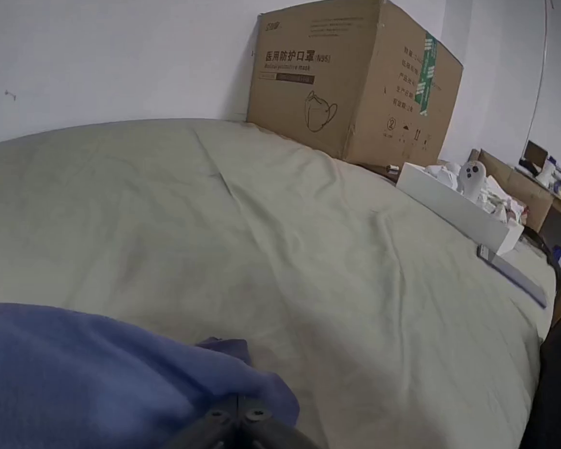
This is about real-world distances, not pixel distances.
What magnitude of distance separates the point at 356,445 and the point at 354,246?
0.211 m

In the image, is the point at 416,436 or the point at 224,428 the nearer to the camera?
the point at 224,428

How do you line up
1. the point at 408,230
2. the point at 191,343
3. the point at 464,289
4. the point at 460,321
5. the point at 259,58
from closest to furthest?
the point at 191,343
the point at 460,321
the point at 464,289
the point at 408,230
the point at 259,58

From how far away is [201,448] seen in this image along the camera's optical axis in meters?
0.055

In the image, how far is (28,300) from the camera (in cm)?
12.9

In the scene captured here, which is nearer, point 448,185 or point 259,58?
point 448,185

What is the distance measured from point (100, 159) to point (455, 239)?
0.633 m

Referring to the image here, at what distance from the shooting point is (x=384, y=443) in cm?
10.7

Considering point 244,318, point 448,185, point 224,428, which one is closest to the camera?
point 224,428

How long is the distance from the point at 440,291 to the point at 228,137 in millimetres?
613

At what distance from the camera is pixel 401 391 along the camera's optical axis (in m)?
0.140

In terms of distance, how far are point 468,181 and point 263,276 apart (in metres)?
0.558

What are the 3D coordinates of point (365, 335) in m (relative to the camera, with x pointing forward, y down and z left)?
(0.178, 0.075, -0.062)

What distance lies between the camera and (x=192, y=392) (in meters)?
0.099

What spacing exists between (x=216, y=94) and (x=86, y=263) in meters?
1.044

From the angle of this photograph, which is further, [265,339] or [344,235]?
[344,235]

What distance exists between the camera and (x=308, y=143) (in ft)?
2.839

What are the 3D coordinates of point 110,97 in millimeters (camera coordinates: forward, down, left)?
(809, -491, 572)

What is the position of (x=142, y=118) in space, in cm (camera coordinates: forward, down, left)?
(91.2, -42.3, 49.3)

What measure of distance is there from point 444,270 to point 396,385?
214mm

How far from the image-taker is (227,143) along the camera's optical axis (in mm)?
627

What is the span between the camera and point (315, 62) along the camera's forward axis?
78.6 centimetres

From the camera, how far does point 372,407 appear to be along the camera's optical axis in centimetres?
12.7
